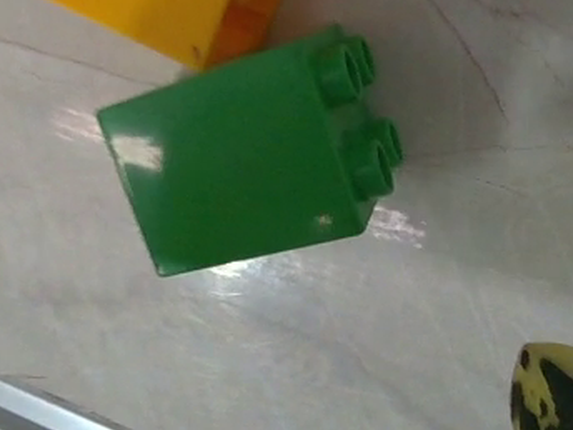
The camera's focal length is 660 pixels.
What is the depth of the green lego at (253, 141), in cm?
10.5
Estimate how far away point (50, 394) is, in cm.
17.6
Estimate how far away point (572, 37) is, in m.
0.112
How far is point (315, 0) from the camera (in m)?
0.126
